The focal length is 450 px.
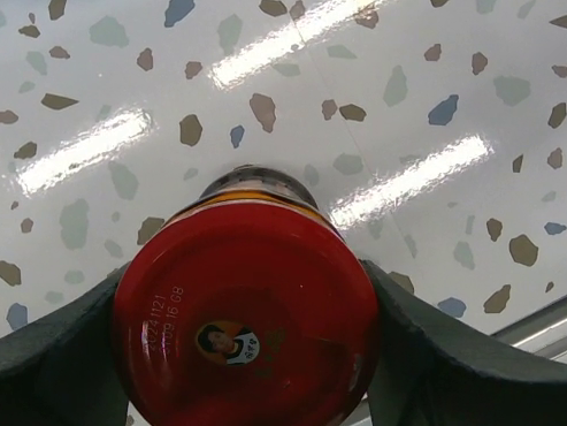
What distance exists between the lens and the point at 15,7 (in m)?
0.22

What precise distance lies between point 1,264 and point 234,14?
0.18 metres

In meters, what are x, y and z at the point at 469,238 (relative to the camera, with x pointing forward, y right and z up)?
(0.244, 0.101, -0.014)

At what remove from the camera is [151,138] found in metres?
0.23

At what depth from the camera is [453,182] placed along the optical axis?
239 millimetres

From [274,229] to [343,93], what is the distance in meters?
0.15

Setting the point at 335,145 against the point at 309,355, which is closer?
the point at 309,355

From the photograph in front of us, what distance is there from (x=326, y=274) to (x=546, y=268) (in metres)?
0.20

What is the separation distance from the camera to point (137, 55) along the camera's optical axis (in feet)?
0.73

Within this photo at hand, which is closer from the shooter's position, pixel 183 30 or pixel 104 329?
pixel 104 329

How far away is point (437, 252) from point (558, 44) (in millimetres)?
125

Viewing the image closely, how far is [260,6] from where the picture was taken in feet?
0.73

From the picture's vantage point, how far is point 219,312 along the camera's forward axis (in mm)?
105

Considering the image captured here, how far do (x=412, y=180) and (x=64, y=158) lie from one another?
18.3cm

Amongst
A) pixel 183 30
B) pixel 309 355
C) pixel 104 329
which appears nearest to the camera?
pixel 309 355

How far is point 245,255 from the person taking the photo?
103 millimetres

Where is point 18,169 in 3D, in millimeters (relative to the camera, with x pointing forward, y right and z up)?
(232, -139, 23)

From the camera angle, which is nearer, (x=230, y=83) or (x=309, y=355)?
(x=309, y=355)

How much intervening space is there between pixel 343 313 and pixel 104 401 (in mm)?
66

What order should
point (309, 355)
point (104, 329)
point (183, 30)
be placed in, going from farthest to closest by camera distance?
1. point (183, 30)
2. point (104, 329)
3. point (309, 355)

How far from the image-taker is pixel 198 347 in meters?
0.11

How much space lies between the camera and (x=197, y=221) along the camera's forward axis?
0.336 ft

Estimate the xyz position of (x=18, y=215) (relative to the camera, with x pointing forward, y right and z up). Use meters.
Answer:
(0.236, -0.141, -0.002)
